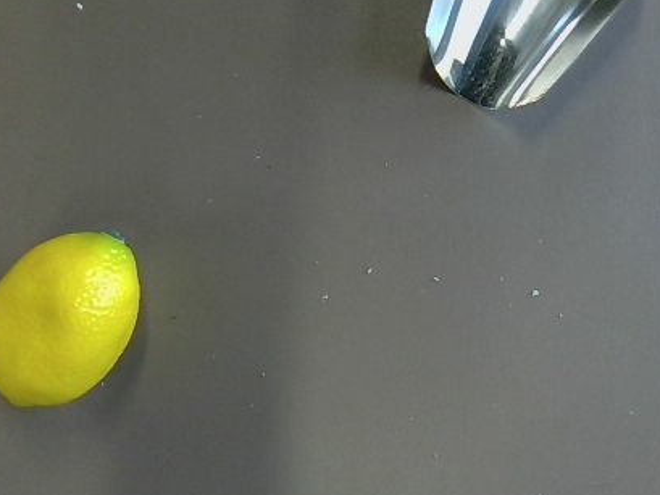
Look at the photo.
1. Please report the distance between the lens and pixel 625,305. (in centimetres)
37.7 cm
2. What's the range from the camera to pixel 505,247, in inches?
15.1 in
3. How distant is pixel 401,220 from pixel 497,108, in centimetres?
7.7 cm
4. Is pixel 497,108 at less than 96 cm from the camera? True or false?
True
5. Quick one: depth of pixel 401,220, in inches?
15.3 in
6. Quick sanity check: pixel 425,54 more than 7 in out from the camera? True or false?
True
